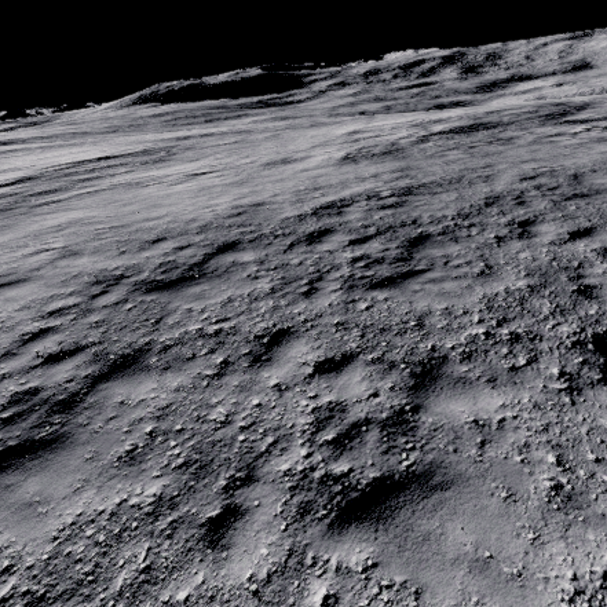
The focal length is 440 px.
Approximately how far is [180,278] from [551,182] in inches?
372

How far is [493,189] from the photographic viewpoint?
439 inches

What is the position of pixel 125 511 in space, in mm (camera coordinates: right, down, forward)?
(-1648, 1905, 4184)

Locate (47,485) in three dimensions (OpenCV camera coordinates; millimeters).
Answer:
(-2601, 1823, 4562)

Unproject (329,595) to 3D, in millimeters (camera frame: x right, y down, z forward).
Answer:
(187, 2124, 3369)

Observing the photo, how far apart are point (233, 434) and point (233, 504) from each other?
0.85 metres

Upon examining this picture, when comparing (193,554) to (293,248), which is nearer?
(193,554)

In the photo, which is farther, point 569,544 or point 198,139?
point 198,139

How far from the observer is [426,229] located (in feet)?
30.4

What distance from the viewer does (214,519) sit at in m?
4.01

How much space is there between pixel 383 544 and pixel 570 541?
1.41 metres

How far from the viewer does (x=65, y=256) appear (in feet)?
34.6

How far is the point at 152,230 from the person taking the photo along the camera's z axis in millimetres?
11537

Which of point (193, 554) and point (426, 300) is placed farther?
point (426, 300)

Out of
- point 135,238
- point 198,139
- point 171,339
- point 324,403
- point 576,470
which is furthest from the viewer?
point 198,139

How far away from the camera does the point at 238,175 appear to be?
17.3 meters

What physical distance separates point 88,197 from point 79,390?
13.2m

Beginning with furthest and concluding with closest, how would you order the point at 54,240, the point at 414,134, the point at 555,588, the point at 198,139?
the point at 198,139 → the point at 414,134 → the point at 54,240 → the point at 555,588

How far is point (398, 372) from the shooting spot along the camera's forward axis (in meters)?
5.41

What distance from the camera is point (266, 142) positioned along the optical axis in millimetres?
26206

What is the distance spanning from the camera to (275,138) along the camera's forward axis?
90.9ft

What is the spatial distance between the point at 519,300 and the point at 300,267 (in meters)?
3.77

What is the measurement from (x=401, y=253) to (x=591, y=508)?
5.35 m
